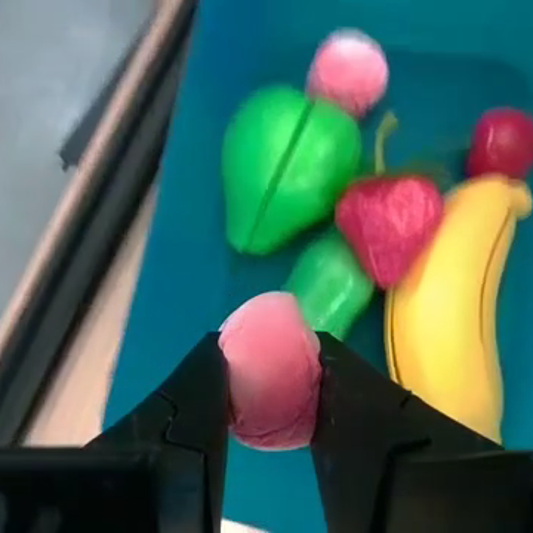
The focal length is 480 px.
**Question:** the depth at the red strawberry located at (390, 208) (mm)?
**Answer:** 144 mm

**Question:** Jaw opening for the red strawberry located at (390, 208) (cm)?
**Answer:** 3.1 cm

